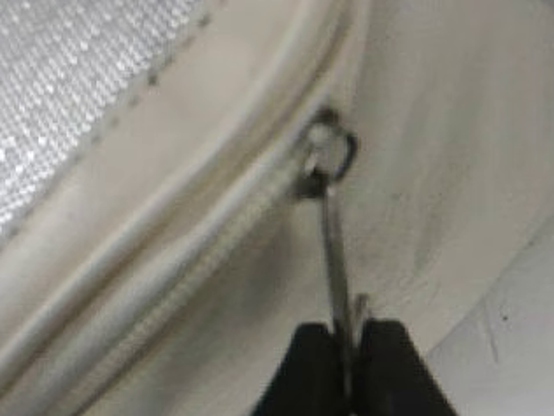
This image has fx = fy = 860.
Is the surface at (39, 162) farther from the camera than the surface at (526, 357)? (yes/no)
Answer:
No.
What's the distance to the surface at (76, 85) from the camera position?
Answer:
11.8 centimeters.
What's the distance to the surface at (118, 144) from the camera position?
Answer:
11.3 centimeters.
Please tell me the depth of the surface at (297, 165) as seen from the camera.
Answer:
11.1 centimeters.
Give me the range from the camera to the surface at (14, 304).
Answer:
11.7 centimeters.
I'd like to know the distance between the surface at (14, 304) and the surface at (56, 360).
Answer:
1.0 centimeters.
